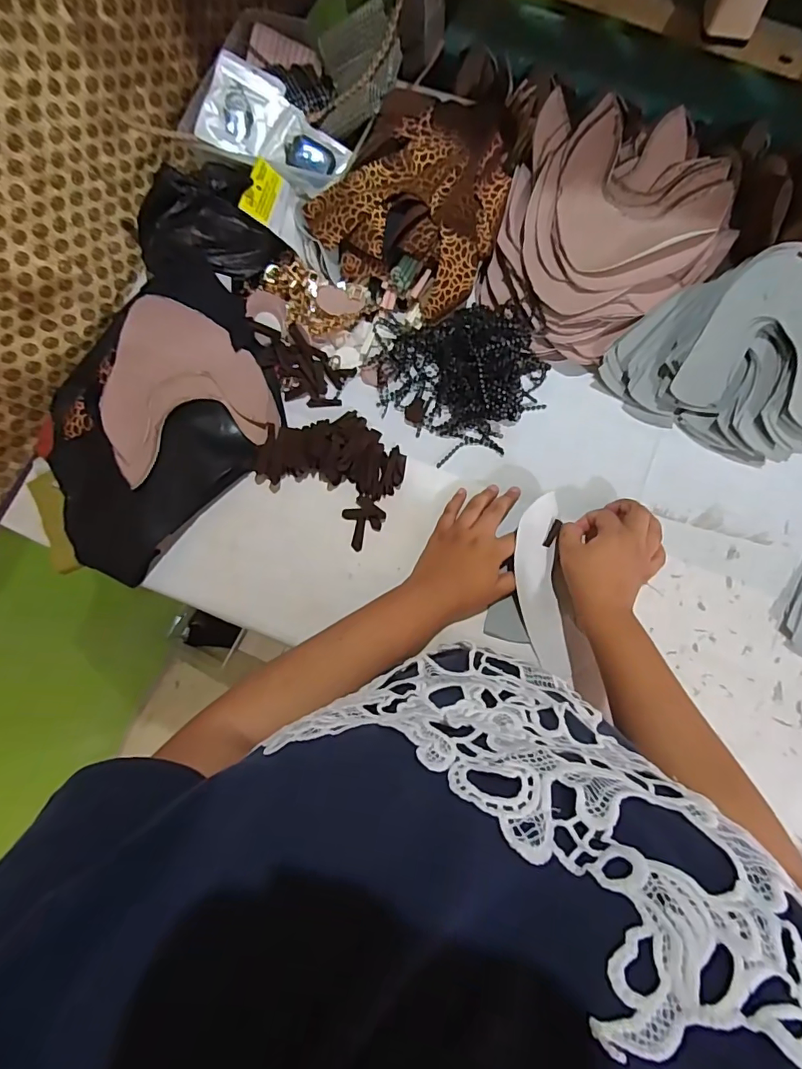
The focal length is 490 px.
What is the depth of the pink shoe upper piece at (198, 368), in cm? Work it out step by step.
Edges: (154, 295), (131, 488)
Actual span ≈ 20.1 cm
Span in the image = √((154 - 131)² + (488 - 295)²) = 194 px
Distance = focal length × actual span / span in the image = 490 × 20.1 / 194 = 50.8 cm
